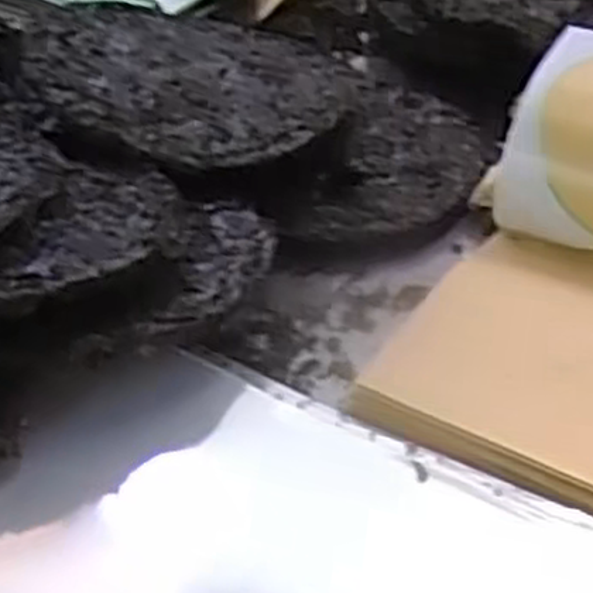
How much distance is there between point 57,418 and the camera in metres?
0.48

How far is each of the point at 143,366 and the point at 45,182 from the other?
10.3 centimetres

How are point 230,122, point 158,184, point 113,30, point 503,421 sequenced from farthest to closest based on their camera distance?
point 113,30
point 230,122
point 158,184
point 503,421

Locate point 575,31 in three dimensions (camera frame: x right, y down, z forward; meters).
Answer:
(0.176, -0.167, 0.671)

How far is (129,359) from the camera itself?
485 mm

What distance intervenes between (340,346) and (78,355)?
15.7cm

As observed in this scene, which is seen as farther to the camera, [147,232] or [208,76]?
[208,76]

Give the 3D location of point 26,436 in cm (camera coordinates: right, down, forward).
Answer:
(-11.6, 6.0, 47.4)

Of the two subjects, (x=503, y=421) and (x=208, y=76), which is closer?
(x=503, y=421)

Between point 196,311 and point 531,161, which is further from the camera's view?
point 531,161

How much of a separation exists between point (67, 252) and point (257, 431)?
12.1 centimetres

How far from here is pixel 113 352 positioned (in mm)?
479

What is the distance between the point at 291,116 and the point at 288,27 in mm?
308

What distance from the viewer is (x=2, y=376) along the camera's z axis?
464 millimetres

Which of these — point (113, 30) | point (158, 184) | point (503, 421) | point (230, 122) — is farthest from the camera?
point (113, 30)

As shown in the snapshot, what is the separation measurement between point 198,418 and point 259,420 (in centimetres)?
2.9

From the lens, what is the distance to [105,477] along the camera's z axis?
0.51 m

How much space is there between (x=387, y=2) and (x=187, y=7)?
0.17m

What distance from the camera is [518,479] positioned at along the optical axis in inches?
18.83

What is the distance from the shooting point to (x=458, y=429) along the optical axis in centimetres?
49.2

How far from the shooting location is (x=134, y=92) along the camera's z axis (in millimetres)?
637

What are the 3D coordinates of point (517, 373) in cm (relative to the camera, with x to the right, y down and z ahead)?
(10.6, 3.7, 52.2)

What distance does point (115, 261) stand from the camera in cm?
48.2
